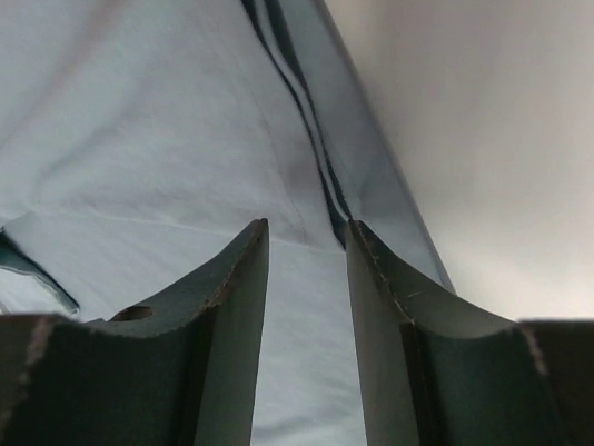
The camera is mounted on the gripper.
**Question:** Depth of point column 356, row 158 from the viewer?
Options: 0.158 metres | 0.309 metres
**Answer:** 0.158 metres

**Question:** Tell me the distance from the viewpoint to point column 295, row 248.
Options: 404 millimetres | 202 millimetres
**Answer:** 202 millimetres

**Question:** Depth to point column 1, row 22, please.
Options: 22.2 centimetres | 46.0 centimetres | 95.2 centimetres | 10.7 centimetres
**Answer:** 22.2 centimetres

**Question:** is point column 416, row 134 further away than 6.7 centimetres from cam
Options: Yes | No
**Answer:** Yes

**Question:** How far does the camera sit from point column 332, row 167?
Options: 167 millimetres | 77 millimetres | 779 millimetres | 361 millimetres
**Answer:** 167 millimetres

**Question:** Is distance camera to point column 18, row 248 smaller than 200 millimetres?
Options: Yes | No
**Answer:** No

